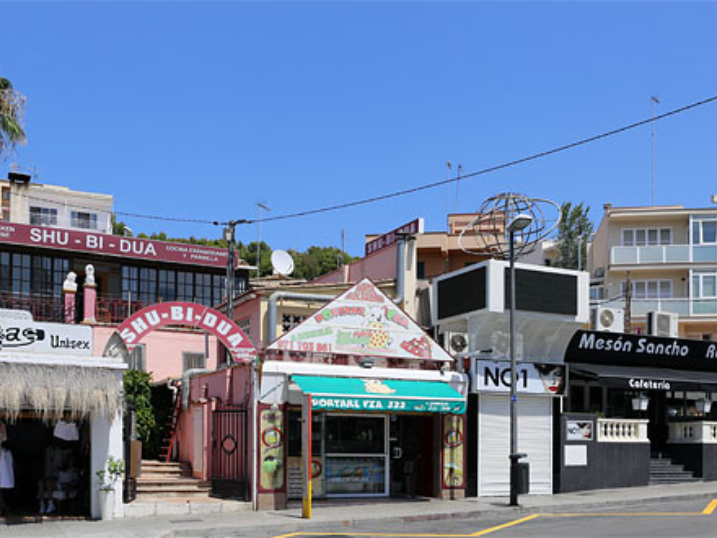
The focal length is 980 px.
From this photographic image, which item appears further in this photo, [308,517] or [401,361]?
[401,361]

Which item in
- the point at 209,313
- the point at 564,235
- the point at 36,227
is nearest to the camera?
the point at 209,313

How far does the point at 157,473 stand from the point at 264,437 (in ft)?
11.3

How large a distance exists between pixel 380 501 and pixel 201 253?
18788 mm

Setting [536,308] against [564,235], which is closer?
[536,308]

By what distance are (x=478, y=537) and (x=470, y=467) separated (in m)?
6.36

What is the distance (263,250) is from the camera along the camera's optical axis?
3144 inches

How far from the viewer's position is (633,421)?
25555 mm

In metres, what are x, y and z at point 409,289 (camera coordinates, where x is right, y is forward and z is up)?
(1.73, 33.04, -0.69)

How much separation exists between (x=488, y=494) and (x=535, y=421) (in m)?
2.21

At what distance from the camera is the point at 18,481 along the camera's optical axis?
19602 millimetres

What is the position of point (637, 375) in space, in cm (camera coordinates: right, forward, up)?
(770, 2695, -294)

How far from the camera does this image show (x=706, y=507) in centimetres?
2071

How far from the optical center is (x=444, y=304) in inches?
972

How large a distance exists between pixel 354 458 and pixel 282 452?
237 centimetres

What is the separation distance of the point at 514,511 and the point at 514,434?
166 centimetres

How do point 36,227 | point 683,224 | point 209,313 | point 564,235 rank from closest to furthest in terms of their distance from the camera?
point 209,313, point 36,227, point 683,224, point 564,235

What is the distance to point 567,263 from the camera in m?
66.4

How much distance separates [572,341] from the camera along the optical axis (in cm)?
2591

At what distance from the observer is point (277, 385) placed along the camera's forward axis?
20.4m

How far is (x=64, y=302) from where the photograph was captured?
33373mm

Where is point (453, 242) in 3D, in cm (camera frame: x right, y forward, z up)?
(540, 5536, 152)

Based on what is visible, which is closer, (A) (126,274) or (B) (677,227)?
(A) (126,274)
